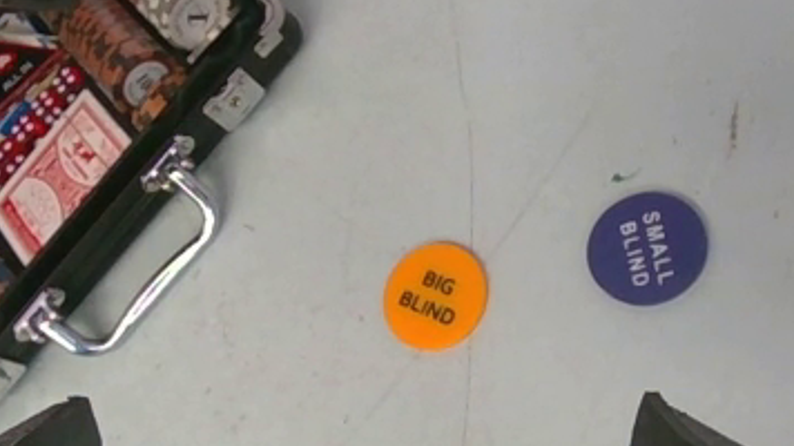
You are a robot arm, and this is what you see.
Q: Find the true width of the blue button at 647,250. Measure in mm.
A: 48 millimetres.
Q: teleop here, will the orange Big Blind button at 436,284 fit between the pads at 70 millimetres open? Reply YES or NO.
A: YES.
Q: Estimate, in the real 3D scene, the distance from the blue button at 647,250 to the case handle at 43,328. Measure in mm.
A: 303 millimetres.
